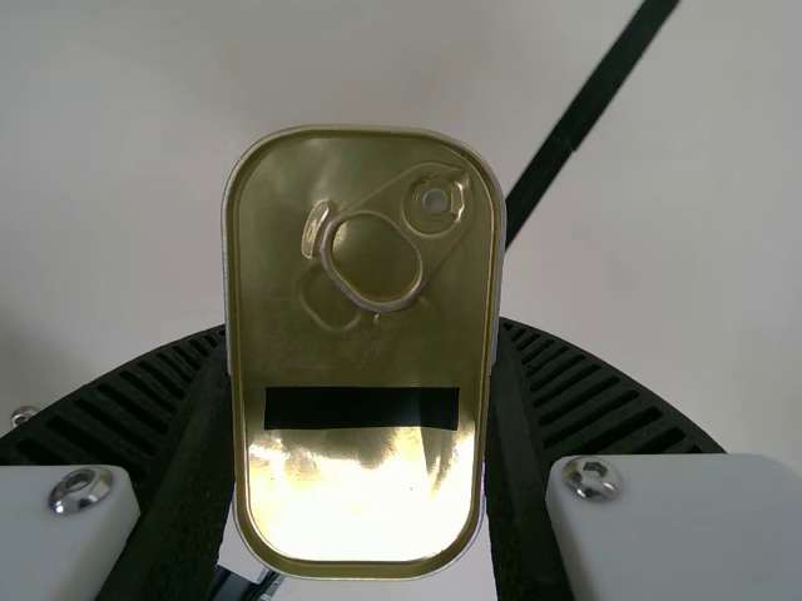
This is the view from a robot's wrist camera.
Q1. Compute the depth of the black strip at (293, 407) in camera coordinates.
A1. 10.0 centimeters

Q2. What's the span of the black strip at (293, 407) along its longest direction?
A2. 3.9 centimeters

